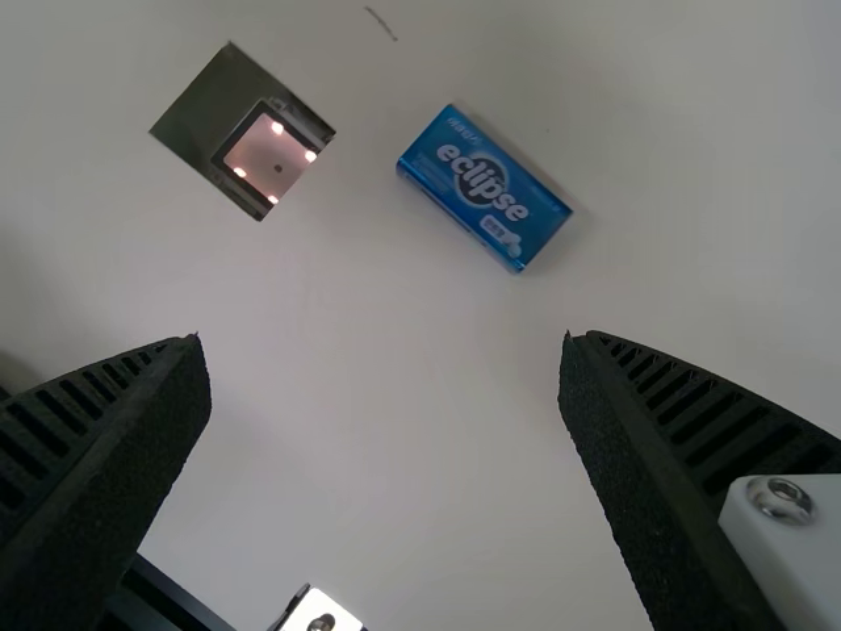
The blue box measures 3.8 cm across.
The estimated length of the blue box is 7.5 cm.
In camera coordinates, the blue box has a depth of 23.7 cm.
